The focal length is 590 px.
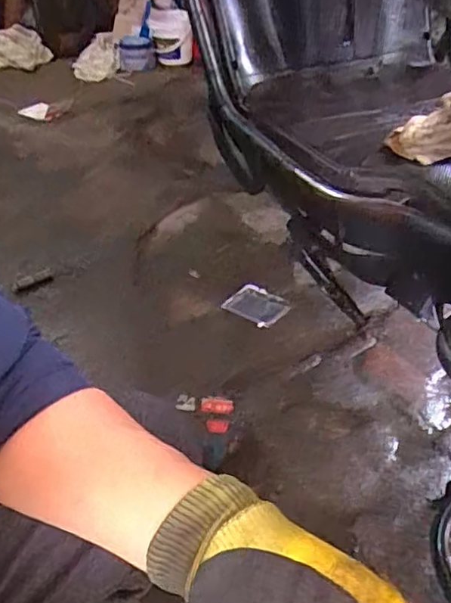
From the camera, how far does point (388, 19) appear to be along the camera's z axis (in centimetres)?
102.2

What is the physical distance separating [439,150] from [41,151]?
4.434 ft

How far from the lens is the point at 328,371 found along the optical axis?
971 mm

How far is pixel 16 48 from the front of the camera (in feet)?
7.247

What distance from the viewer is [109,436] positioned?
361mm

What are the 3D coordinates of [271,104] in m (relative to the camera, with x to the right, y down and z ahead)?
(0.072, -0.304, 0.909)

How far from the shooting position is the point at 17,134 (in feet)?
5.942

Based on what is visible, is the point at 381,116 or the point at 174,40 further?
the point at 174,40

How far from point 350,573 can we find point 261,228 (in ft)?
3.640

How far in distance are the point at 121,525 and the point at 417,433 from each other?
0.648 meters

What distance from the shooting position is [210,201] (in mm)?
1369

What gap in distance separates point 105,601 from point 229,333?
2.077 ft

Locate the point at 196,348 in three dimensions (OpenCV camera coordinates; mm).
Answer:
(-50, 83, 1039)

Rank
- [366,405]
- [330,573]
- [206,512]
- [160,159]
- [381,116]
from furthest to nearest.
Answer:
[160,159] → [366,405] → [381,116] → [206,512] → [330,573]

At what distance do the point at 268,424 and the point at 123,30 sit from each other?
197.0cm

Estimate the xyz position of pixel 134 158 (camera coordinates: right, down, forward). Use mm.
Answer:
(-248, -389, 1621)

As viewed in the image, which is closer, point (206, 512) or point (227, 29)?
point (206, 512)

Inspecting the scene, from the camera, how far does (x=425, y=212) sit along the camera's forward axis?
62.7 cm

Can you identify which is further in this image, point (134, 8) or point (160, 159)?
point (134, 8)

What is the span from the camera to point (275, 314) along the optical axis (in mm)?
1069

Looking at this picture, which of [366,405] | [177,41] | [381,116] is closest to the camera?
[381,116]

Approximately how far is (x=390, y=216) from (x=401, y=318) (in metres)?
0.495

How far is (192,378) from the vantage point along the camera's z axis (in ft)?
3.269
